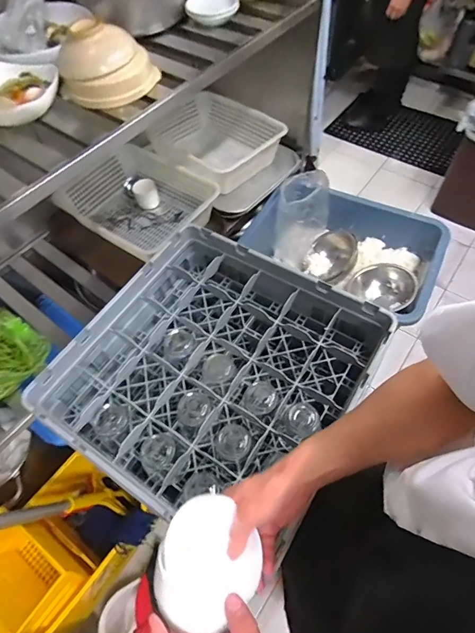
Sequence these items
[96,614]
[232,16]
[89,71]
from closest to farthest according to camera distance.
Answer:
[89,71] < [232,16] < [96,614]

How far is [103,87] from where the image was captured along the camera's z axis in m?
0.684

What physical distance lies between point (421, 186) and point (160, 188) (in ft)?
5.502

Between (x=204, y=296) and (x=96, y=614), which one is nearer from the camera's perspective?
(x=204, y=296)

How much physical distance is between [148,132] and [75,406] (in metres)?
0.855

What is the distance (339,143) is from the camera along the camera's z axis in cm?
227.5

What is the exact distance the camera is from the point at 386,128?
2.201 m

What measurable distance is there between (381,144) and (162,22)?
5.974 ft

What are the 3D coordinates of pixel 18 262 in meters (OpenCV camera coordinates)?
(-0.621, -0.153, 1.077)

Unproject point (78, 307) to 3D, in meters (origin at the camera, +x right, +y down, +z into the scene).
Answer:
(-0.428, -0.024, 1.022)

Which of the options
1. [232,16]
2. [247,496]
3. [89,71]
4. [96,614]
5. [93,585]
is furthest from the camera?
[96,614]

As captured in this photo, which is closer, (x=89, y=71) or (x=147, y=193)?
(x=89, y=71)

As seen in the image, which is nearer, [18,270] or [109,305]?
[109,305]

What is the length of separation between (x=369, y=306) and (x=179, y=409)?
407mm

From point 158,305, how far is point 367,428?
1.652 ft

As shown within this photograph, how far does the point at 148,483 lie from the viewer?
26.80 inches

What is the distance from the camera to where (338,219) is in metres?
1.259

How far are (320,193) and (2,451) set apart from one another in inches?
43.58

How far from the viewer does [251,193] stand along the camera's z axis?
1.243m

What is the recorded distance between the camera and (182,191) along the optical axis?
1.156m

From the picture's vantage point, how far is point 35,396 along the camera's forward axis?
66.6 centimetres

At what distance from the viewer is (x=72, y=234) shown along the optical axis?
1104 millimetres

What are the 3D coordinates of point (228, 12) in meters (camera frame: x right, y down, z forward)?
(-0.020, -0.664, 0.828)
